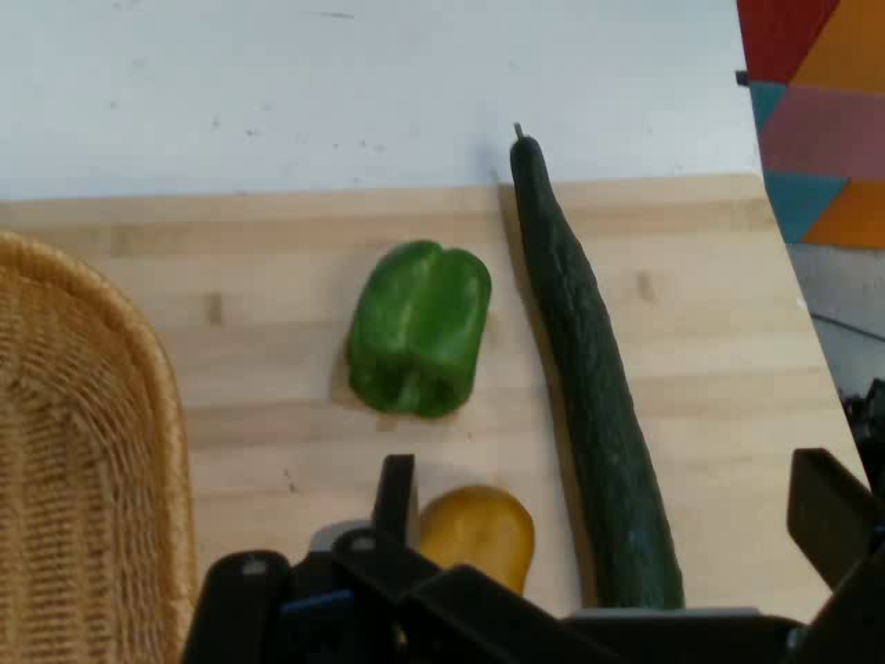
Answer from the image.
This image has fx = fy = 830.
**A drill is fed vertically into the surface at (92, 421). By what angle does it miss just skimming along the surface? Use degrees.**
~70 deg

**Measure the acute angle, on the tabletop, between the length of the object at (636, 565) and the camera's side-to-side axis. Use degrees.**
~82 deg

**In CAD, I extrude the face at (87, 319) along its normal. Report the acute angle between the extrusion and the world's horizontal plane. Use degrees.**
~11 deg

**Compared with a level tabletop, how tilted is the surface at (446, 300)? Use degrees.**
~1 deg

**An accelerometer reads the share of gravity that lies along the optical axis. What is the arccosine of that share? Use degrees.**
~32 deg

